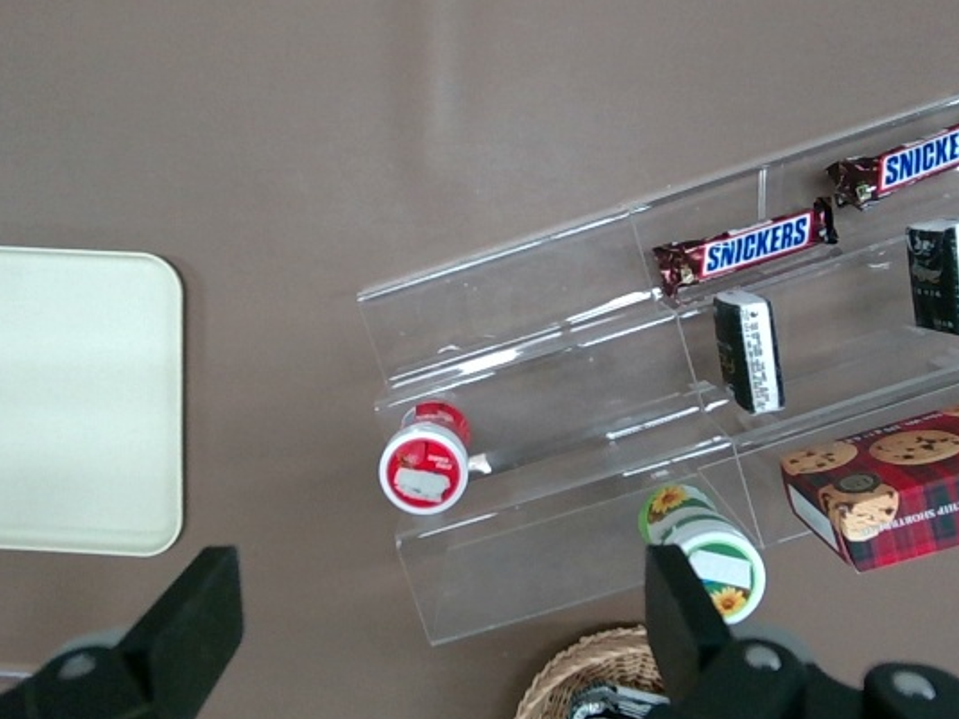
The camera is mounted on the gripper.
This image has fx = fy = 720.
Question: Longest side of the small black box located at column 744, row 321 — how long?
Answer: approx. 0.077 m

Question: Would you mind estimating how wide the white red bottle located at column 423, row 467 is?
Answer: approx. 0.052 m

